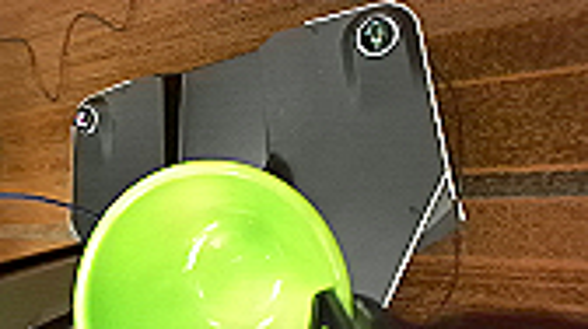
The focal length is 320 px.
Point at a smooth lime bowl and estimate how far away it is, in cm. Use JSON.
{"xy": [246, 243], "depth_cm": 15.9}
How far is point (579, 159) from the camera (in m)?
0.513
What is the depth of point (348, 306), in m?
0.124
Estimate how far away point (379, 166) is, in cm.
40.4
